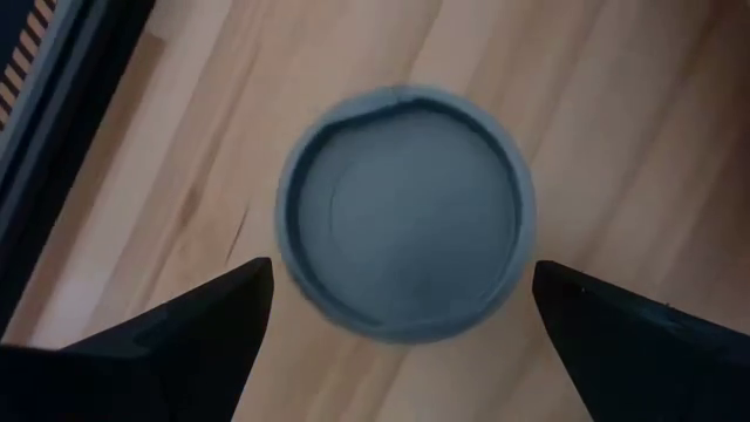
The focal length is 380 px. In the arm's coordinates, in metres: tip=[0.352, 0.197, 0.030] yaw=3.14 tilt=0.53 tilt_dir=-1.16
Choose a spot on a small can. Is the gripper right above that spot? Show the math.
Small can: pixel (403, 211)
Spot straight below the gripper: (412, 281)
Gap right in the image: about 0.000 m
Gap up in the image: about 0.019 m
Image right, in the arm's axes = (cos(yaw), sin(yaw)) = (cos(3.14), sin(3.14)) = (-1.000, 0.002)
Image up, in the arm's axes = (-sin(yaw), cos(yaw)) = (-0.002, -1.000)
Move = gap right * image right + gap up * image up = 0.000 * (-1.000, 0.002) + 0.019 * (-0.002, -1.000) = (0.000, -0.019) m
Goal = tip + move = (0.352, 0.197) + (0.000, -0.019) = (0.352, 0.178) m
Distance to move = sqrt(0.000^2 + (-0.019)^2) = 0.019 m
Lined up (within 0.02 m)? 0.019 < 0.02, so yes
